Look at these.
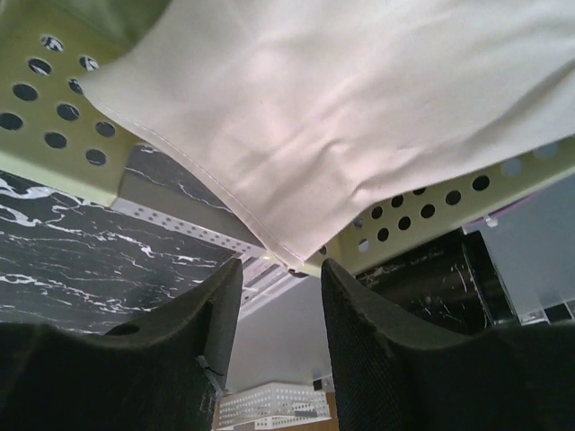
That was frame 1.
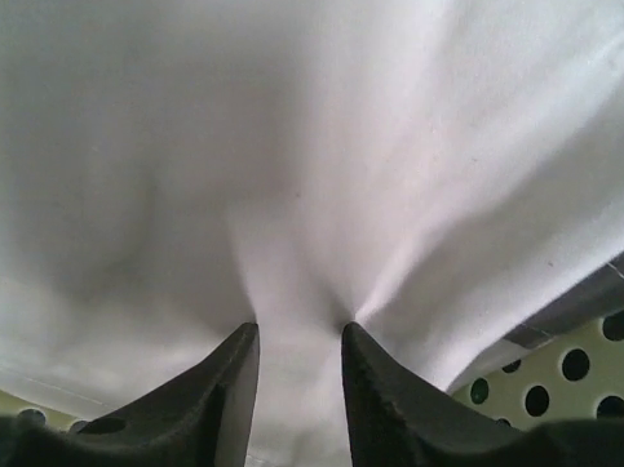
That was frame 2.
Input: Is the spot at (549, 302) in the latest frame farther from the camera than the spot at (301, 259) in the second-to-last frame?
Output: No
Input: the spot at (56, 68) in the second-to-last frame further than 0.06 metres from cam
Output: Yes
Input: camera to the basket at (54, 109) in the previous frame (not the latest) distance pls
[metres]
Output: 0.140 metres
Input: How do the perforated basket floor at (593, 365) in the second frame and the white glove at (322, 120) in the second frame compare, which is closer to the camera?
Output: The white glove
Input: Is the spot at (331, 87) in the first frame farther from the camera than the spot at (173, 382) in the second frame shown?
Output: Yes
